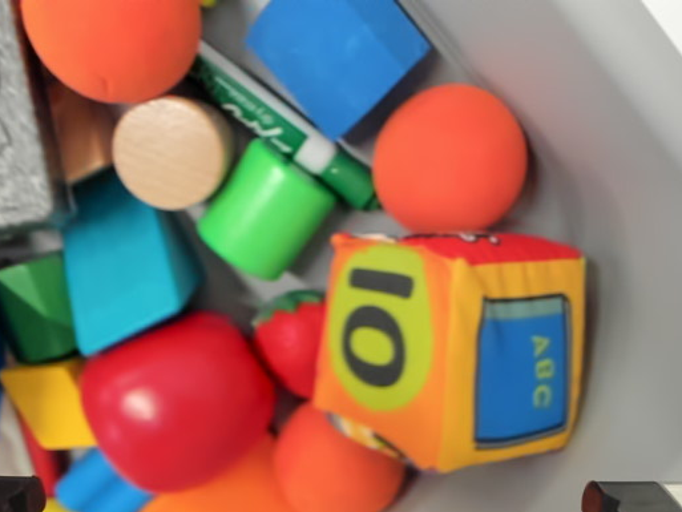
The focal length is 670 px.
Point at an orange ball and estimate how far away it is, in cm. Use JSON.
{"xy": [450, 152], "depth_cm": 24.8}
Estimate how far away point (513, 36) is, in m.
0.219
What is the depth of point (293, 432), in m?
0.300
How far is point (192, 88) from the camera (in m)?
0.281
